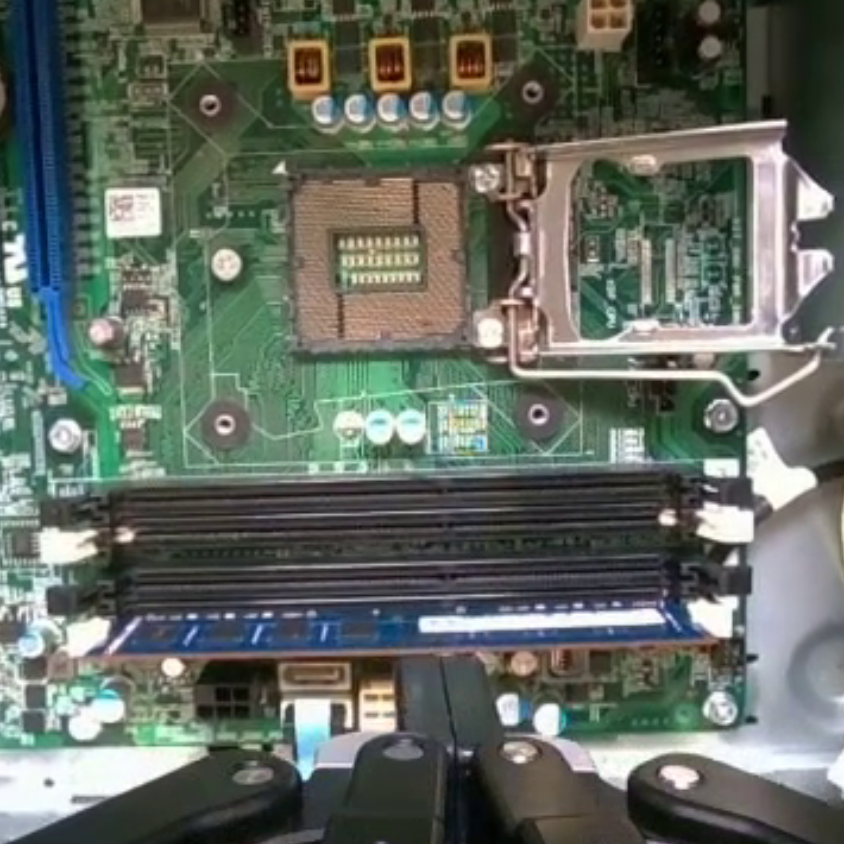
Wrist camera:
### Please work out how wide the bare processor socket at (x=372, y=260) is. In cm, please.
4.0 cm

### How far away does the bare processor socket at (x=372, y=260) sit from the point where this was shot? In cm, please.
22.1 cm

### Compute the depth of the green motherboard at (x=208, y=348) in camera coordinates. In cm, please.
22.4 cm

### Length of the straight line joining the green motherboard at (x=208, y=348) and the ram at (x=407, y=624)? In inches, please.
3.1 in

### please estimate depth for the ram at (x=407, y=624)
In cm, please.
21.3 cm

